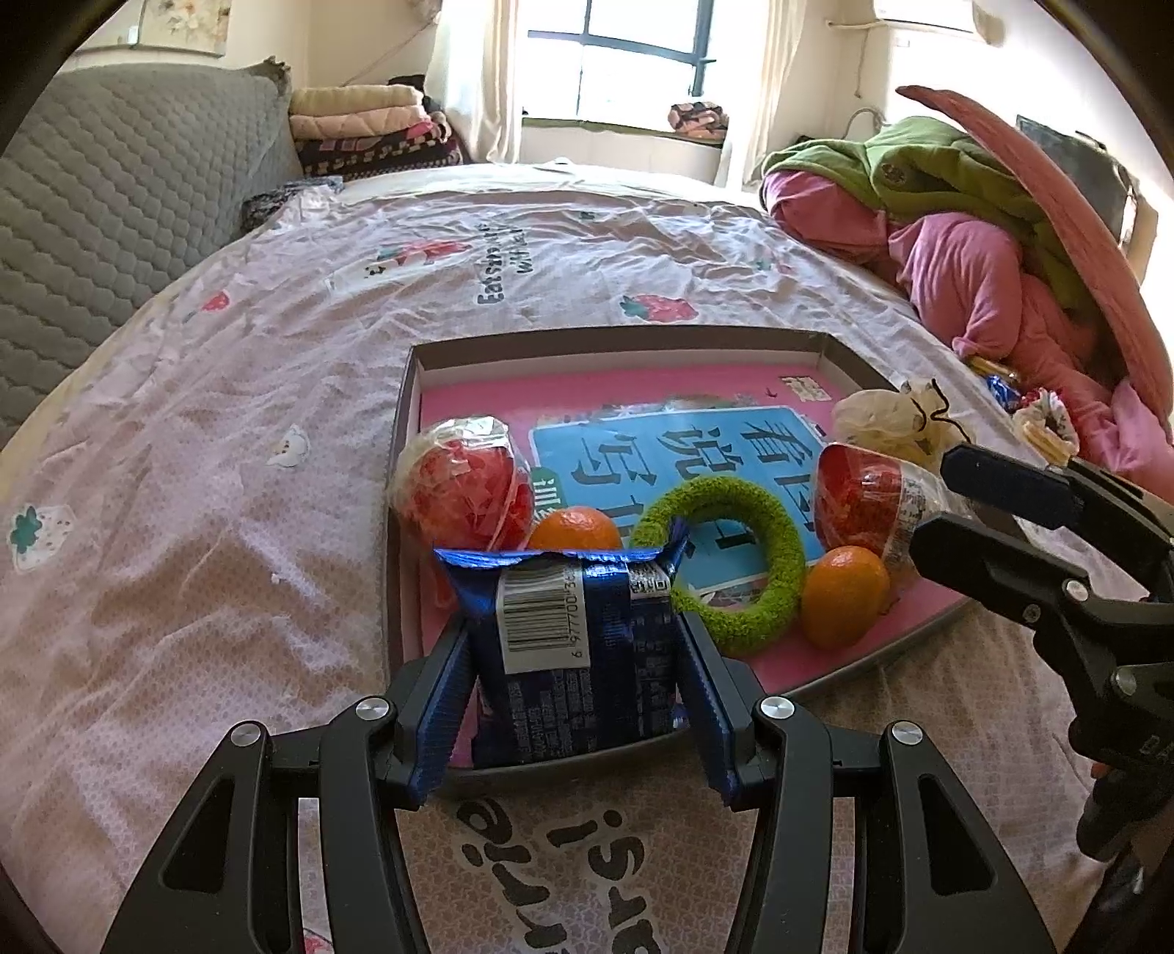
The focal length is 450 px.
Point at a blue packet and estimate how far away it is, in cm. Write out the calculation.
Location: (572, 637)
Opposite edges: (473, 657), (675, 632)
Size in pixels = sqrt((675 - 473)**2 + (657 - 632)**2) = 204 px
Actual size ~ 5.1 cm
Distance = focal length * actual size / size in pixels = 450 * 5.1 / 204 = 11.2 cm
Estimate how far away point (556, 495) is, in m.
0.20
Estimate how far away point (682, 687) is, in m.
0.10
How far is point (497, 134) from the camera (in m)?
1.77
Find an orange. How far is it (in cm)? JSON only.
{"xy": [845, 591], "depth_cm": 13.5}
